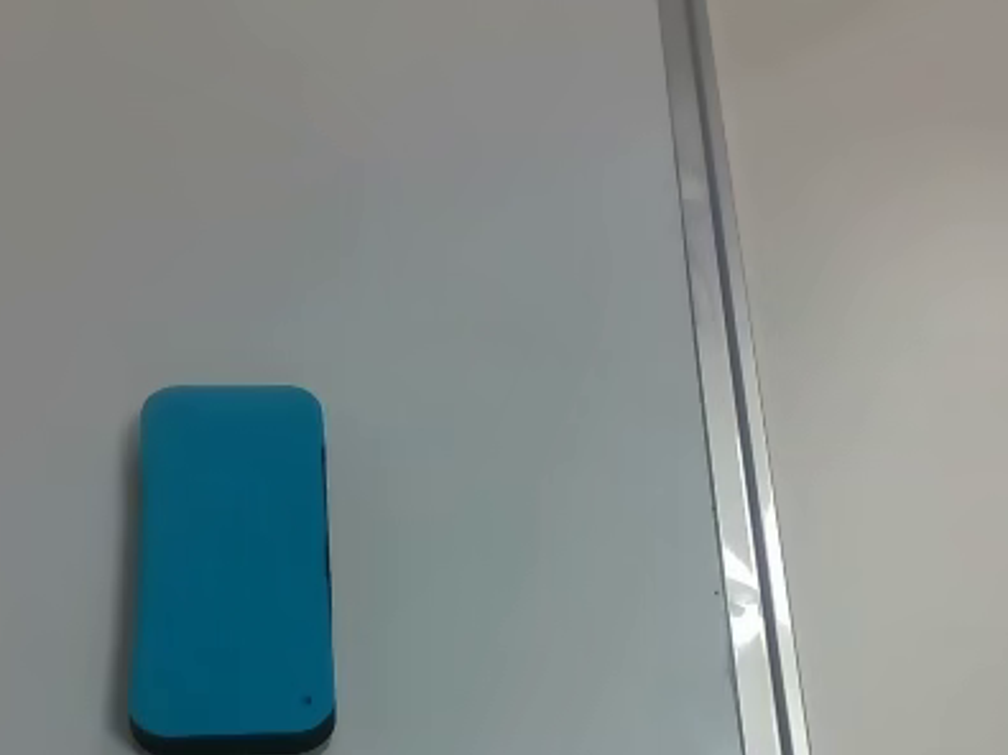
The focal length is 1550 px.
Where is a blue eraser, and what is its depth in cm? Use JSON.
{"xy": [230, 631], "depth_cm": 41.2}
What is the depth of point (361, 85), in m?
0.588
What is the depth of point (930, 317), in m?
0.552
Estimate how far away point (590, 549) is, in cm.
47.3
